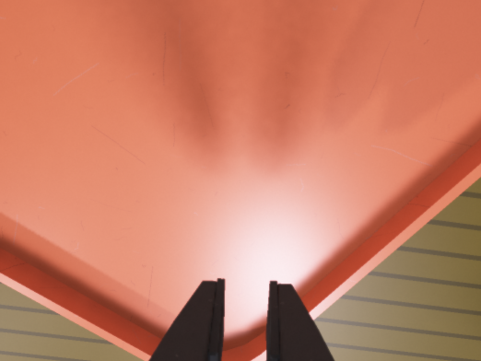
The camera sees the tray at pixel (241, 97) at a depth of 12.6 cm.
The in-plane displacement between the gripper axis and the tray amounts to 0.2 cm left and 3.8 cm up.
The horizontal and vertical correction to target point (416, 112) is 4.2 cm right and 3.4 cm up.
The lateral shift required before the jaws line up with point (230, 296) is 0.6 cm left.
